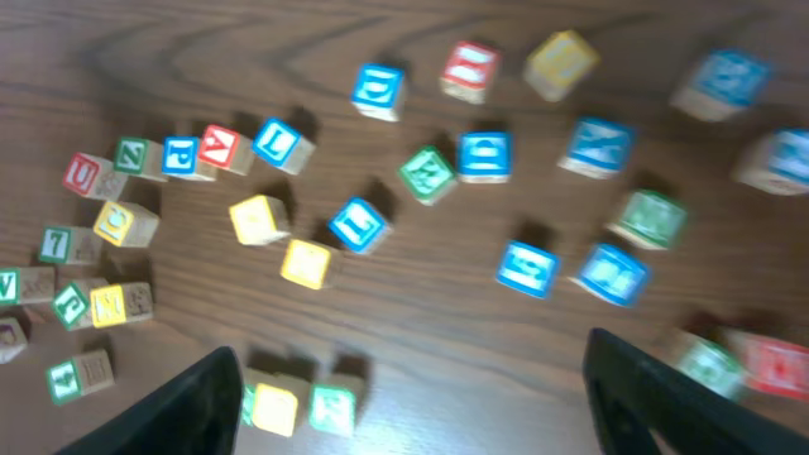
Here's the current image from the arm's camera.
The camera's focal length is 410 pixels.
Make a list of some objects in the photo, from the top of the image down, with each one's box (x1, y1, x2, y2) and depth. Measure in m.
yellow letter block: [525, 30, 599, 102]; 0.279 m
blue letter block: [458, 131, 512, 183]; 0.284 m
green letter block: [114, 138, 148, 174]; 0.336 m
green letter block: [399, 145, 456, 206]; 0.289 m
green letter block: [609, 190, 686, 249]; 0.261 m
yellow letter block: [230, 195, 289, 245]; 0.311 m
blue letter block: [329, 197, 389, 254]; 0.295 m
yellow letter block: [94, 201, 159, 248]; 0.332 m
green letter block: [39, 226, 72, 263]; 0.343 m
yellow letter block: [281, 239, 339, 289]; 0.301 m
blue letter block: [497, 241, 559, 298]; 0.273 m
blue letter block: [574, 244, 650, 307]; 0.263 m
green letter block: [52, 279, 106, 331]; 0.335 m
yellow letter block: [91, 284, 126, 327]; 0.329 m
green letter block: [676, 340, 743, 398]; 0.249 m
green letter block: [47, 360, 81, 406]; 0.331 m
yellow letter block: [253, 383, 298, 437]; 0.297 m
green letter block: [310, 384, 356, 436]; 0.289 m

